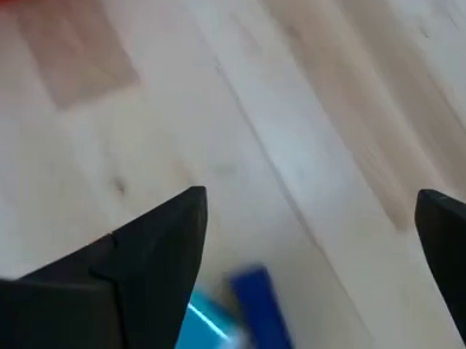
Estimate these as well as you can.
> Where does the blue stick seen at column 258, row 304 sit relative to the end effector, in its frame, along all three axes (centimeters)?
left: 1.9, down: 6.8, forward: 3.2
